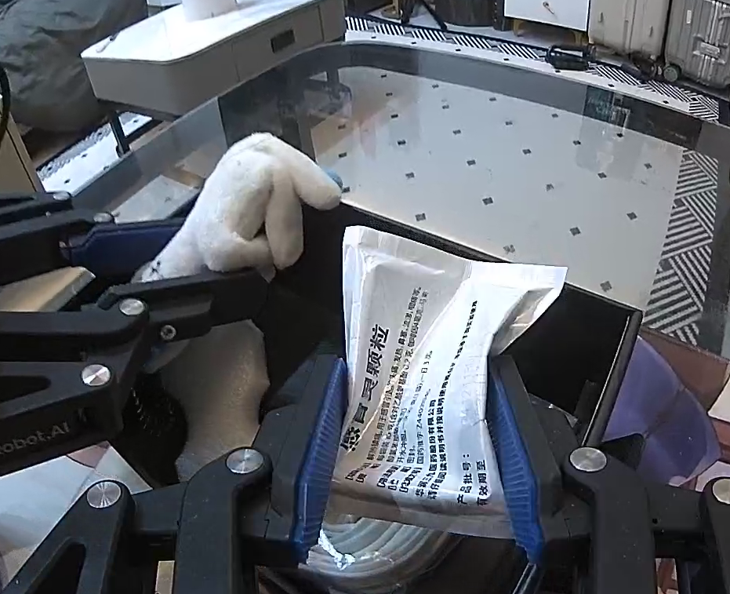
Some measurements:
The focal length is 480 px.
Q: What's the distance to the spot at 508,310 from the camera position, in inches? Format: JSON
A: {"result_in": 4.7}
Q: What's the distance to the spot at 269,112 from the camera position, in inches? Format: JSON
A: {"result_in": 16.4}
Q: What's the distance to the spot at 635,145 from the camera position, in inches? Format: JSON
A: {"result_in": 13.1}
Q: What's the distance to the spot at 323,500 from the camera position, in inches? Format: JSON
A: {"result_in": 3.4}
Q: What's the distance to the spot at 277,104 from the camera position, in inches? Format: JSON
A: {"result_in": 16.8}
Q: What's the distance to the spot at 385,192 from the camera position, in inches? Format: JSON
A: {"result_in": 12.4}
